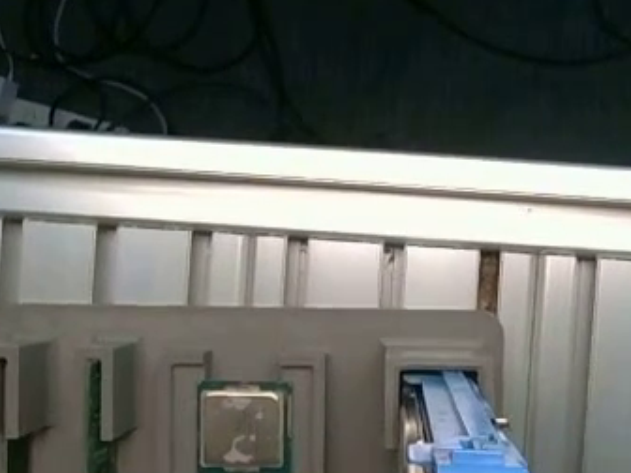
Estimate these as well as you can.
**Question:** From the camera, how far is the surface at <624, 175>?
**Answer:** The depth is 0.29 m.

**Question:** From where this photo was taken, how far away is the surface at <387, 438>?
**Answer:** Estimated at 0.28 m.

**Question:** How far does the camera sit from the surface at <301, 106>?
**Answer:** Estimated at 1.16 m.

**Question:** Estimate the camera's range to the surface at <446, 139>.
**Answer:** Close to 1.13 m.

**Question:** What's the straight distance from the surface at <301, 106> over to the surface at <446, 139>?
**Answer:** About 0.23 m apart.

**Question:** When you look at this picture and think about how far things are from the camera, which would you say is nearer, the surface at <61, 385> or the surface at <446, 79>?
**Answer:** Closer: the surface at <61, 385>

